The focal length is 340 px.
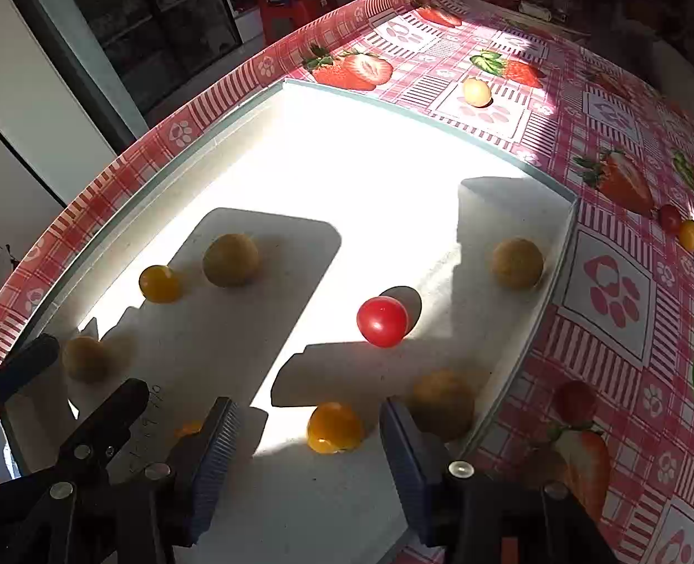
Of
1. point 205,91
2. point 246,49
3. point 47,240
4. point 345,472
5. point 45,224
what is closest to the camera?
point 345,472

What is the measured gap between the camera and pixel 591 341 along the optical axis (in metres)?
0.142

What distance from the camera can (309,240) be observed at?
17.7 cm

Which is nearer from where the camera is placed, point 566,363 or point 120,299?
point 566,363

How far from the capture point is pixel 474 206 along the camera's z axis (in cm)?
18.2

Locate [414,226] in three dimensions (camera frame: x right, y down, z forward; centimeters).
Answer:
(3.6, -3.0, 17.7)

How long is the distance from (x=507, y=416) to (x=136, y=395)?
0.533ft

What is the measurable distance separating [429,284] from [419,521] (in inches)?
4.38

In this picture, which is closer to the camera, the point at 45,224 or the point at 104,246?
the point at 104,246

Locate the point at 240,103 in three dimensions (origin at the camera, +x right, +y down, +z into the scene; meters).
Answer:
(-0.077, -0.140, 0.228)

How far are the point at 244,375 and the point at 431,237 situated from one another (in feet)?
0.375

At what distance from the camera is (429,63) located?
28.8 cm

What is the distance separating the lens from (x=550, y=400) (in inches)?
5.14

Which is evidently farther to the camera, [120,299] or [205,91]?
[205,91]

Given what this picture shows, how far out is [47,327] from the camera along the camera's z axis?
14.2cm

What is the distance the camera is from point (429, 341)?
0.480ft

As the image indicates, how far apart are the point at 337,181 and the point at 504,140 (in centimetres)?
13.4

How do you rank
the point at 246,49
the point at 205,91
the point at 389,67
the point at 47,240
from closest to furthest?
the point at 47,240
the point at 205,91
the point at 389,67
the point at 246,49

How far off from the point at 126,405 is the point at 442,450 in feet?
0.398

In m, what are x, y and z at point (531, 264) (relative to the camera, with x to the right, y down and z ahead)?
(0.086, -0.010, 0.142)

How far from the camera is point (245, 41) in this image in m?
1.645

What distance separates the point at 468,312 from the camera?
0.152 metres

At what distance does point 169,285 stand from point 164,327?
0.022 m
